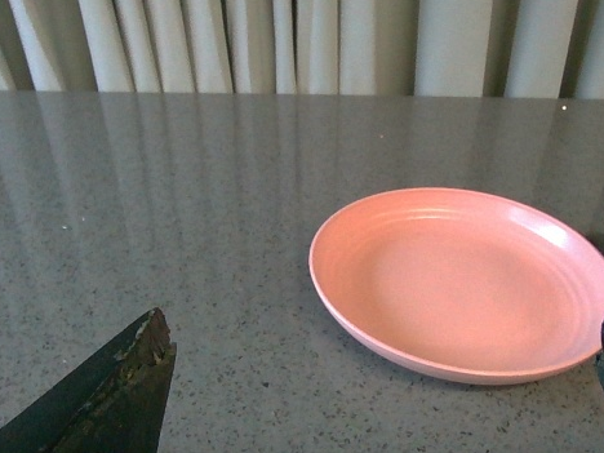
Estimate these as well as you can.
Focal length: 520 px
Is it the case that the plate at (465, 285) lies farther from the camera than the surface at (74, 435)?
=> yes
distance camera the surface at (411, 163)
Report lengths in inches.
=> about 20.7 inches
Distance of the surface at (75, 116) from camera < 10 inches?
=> no
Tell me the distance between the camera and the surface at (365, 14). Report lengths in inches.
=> about 25.4 inches
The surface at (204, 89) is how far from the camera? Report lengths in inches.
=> about 28.3 inches
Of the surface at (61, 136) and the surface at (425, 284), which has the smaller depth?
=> the surface at (425, 284)
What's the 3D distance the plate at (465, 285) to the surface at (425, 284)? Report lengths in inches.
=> about 1.1 inches
